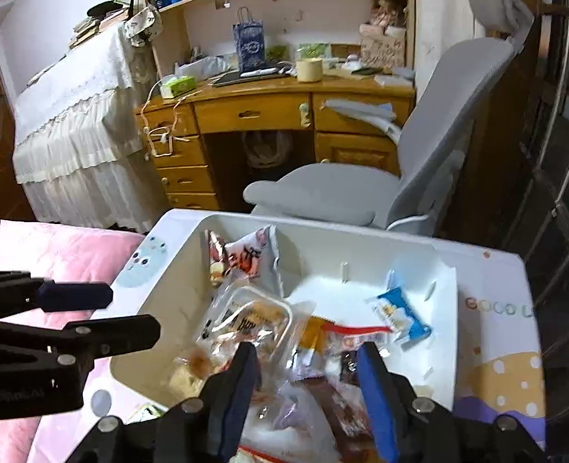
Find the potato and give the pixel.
Potato not visible
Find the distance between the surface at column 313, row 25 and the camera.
Around 46.9 inches
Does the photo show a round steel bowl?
Nope
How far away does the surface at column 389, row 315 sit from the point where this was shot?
Around 12.1 inches
